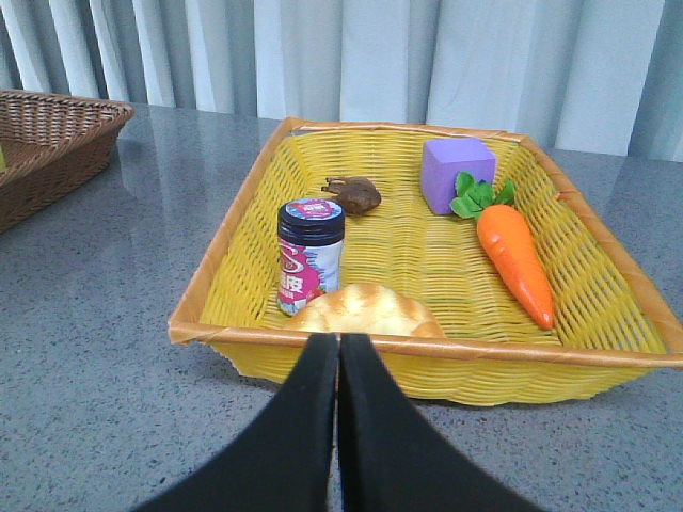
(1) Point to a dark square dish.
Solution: No dark square dish in view, so I can't say.
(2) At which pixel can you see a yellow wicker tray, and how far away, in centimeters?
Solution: 404,360, 28.6cm
